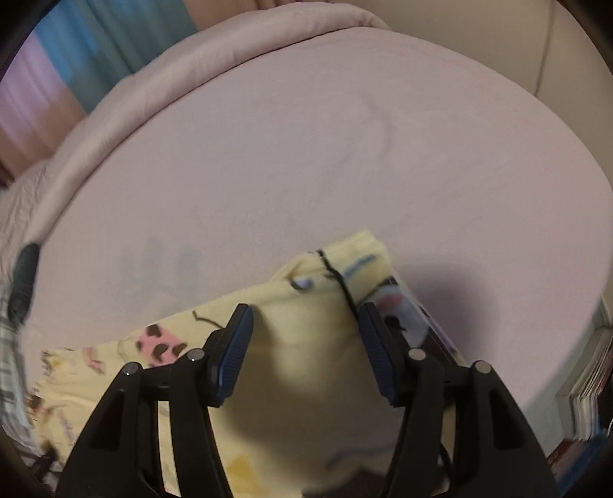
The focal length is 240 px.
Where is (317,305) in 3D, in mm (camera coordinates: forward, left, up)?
(117, -5, -27)

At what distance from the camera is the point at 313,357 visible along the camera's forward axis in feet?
0.374

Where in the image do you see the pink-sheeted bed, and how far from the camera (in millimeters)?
[306,153], 182 millimeters

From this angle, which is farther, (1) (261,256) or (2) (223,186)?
(2) (223,186)

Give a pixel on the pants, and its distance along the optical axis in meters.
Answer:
[302, 329], 0.118 meters

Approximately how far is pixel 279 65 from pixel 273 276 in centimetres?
37.8

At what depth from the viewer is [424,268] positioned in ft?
0.389

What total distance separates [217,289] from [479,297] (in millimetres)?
161

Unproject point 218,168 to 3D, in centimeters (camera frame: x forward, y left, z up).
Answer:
(20.7, 8.5, 8.0)

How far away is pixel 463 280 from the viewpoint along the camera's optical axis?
0.359 feet

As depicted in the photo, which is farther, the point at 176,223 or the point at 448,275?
the point at 176,223

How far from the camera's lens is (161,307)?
154 millimetres

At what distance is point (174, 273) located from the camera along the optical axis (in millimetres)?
165

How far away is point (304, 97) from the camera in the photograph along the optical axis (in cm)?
23.0

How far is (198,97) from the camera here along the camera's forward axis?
0.347 m

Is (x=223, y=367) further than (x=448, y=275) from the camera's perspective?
No

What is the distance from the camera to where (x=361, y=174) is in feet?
0.517

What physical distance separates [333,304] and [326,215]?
0.199ft

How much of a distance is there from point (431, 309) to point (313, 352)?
0.066 m
